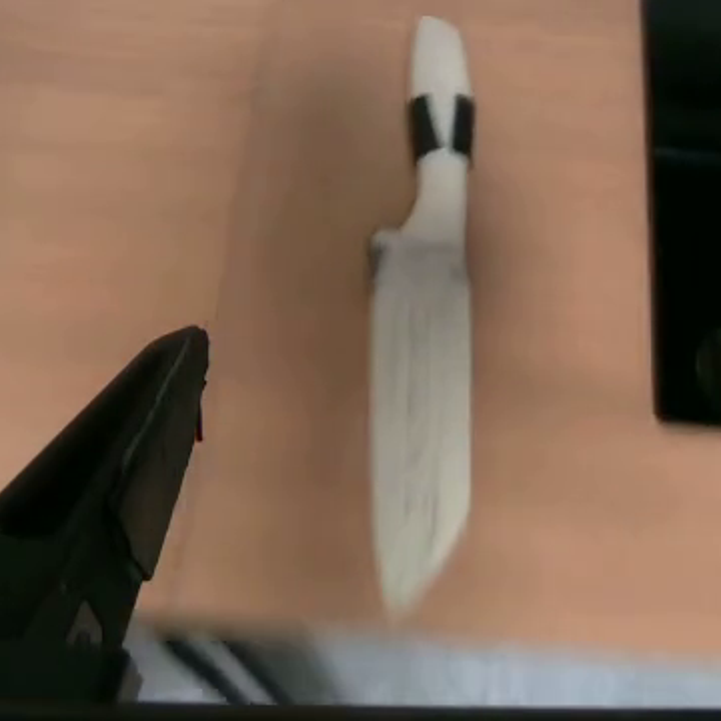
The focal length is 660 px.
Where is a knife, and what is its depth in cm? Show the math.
Pixel: (425, 433)
Endpoints: (371, 316), (471, 316)
Apparent size = 471 − 371 = 100 px
True size ≈ 4.7 cm
Depth = focal length × true size / apparent size = 660 × 4.7 / 100 = 31.0 cm
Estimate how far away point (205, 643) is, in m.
0.26
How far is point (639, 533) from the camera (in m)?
0.29
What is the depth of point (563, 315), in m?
0.32
